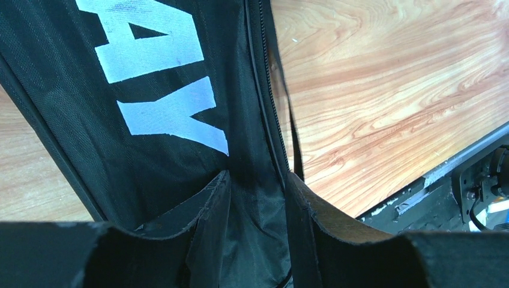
How far does the camera sit from the bag near 137,82? A rough figure will do. Reply in plain English. The bag near 137,82 lies at roughly 138 millimeters from the camera.
Is the bag near 137,82 on the left or right of the gripper as seen in the photo? Reply in plain English. With respect to the fingers, the bag near 137,82 is located on the left.
